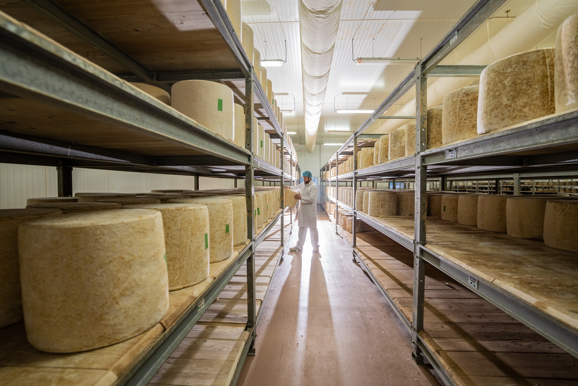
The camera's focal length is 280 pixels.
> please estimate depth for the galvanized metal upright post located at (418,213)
Close to 7.5 feet.
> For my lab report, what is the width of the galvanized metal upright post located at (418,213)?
About 0.3 feet.
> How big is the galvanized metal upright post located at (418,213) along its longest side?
Around 8.0 feet, longest side.
